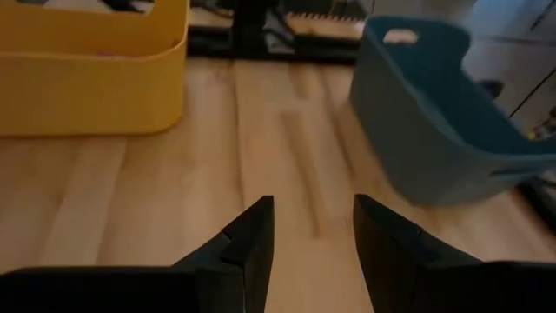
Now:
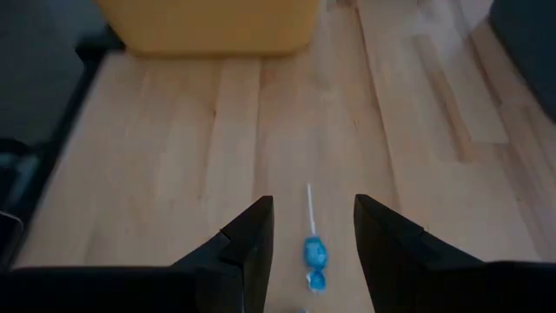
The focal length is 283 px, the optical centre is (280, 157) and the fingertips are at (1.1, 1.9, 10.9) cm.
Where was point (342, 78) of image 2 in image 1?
[210, 155]
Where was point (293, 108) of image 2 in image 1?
[153, 189]
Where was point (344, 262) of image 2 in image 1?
out of view
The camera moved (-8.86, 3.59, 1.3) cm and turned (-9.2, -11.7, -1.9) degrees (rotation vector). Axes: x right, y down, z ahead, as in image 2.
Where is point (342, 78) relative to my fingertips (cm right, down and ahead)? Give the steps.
In image 1: (210, 155)
Lens distortion: small
With the camera's turn undone = (210, 155) rotated by (9.2, 11.7, 1.9) degrees = (270, 108)
Parallax in x = 270 - 342 = -72 px
Pixels from centre = 270 - 280 = -10 px
Depth = (focal length · move right - pixels from centre · move ahead) / parallax = (283 · (-8.86) - (-10) · 1.3) / (-72) = (-2507.38 - (-13)) / (-72) = -2494.38 / (-72) = 34.6 cm
Right of the camera = (x - centre x) · depth / focal length = (342 - 280) · 34.6 / 283 = 7.6 cm
Down from the camera = (y - centre y) · depth / focal length = (78 - 157) · 34.6 / 283 = -9.7 cm
Offset = (right, down, depth) - fingertips = (7.6, -9.7, 34.6) - (1.1, 1.9, 10.9) = (6.5, -11.6, 23.7) cm
Between the fingers? no
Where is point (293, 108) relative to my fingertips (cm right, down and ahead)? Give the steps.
In image 1: (153, 189)
Lens distortion: small
With the camera's turn undone = (153, 189) rotated by (9.2, 11.7, 1.9) degrees = (218, 140)
Parallax in x = 218 - 293 = -75 px
Pixels from centre = 218 - 280 = -62 px
Depth = (focal length · move right - pixels from centre · move ahead) / parallax = (283 · (-8.86) - (-62) · 1.3) / (-75) = (-2507.38 - (-80.6)) / (-75) = -2426.78 / (-75) = 32.4 cm
Right of the camera = (x - centre x) · depth / focal length = (293 - 280) · 32.4 / 283 = 1.5 cm
Down from the camera = (y - centre y) · depth / focal length = (108 - 157) · 32.4 / 283 = -5.6 cm
Offset = (right, down, depth) - fingertips = (1.5, -5.6, 32.4) - (1.1, 1.9, 10.9) = (0.4, -7.5, 21.5) cm
Between the fingers? no
